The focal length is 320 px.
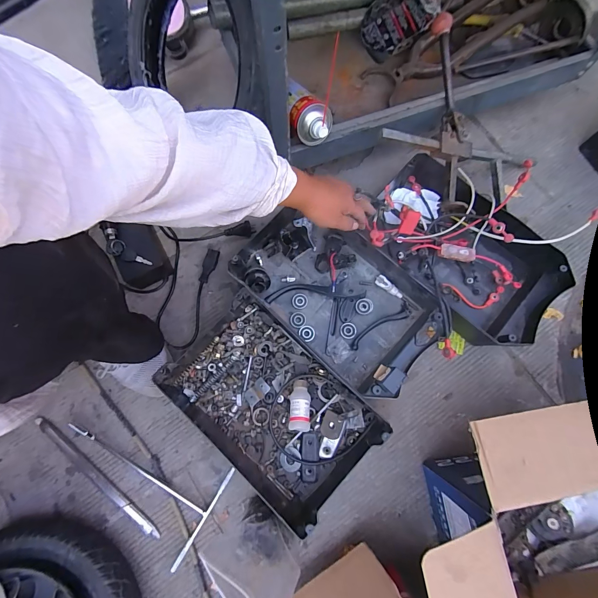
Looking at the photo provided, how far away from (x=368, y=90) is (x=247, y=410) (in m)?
0.679

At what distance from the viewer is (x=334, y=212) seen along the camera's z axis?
466mm

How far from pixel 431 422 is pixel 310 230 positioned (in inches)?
16.84

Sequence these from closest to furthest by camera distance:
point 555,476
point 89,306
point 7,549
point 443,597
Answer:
1. point 89,306
2. point 443,597
3. point 555,476
4. point 7,549

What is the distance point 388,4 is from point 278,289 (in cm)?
62.4

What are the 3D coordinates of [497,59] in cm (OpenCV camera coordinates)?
(40.4, -48.6, 64.3)

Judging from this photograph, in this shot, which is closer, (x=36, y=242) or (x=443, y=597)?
(x=36, y=242)

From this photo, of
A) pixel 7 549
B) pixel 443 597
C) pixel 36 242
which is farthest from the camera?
pixel 7 549

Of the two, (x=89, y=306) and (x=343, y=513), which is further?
(x=343, y=513)

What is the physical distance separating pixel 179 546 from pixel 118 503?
127 millimetres

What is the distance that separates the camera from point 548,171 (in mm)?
706

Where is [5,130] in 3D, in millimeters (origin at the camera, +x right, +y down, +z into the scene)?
(-117, -67, 126)

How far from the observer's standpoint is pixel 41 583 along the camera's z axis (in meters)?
0.506

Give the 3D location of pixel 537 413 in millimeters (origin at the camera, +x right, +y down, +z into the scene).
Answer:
(290, 139, 385)

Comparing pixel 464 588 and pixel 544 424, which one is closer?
pixel 464 588

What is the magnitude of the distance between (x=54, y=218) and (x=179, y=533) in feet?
1.861

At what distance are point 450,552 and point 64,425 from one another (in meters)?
0.628

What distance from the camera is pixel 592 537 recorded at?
504mm

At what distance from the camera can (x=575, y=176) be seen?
2.292ft

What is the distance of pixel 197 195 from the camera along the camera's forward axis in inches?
11.33

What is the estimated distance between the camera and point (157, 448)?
557 millimetres

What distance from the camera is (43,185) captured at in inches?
5.97

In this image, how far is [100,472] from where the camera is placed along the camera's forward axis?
0.548 meters
